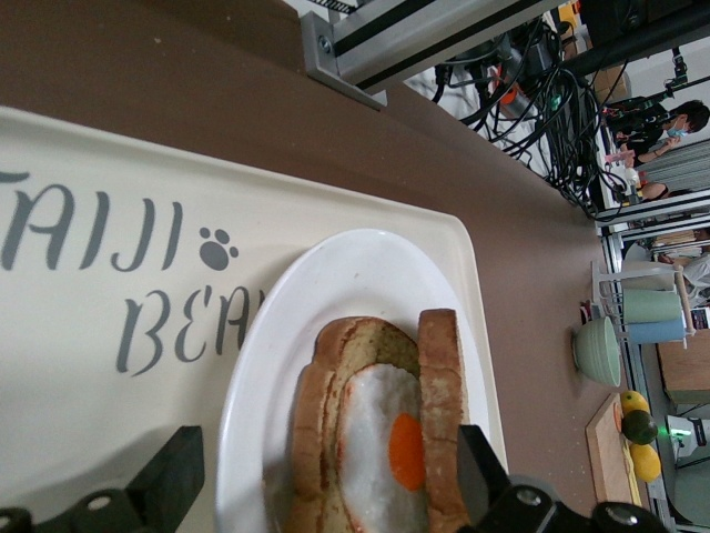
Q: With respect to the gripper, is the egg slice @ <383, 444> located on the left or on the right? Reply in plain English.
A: To bring the tool in line with the egg slice @ <383, 444>, nudge it right.
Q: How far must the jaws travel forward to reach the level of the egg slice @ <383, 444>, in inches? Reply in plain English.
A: The approach-axis offset between the TCP and the egg slice @ <383, 444> is 1.5 inches.
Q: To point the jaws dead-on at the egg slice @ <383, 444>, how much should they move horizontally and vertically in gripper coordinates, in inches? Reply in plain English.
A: In the gripper's frame, pointing the fingers straight at the egg slice @ <383, 444> calls for a shift of 0.9 inches right and 1.0 inches down.
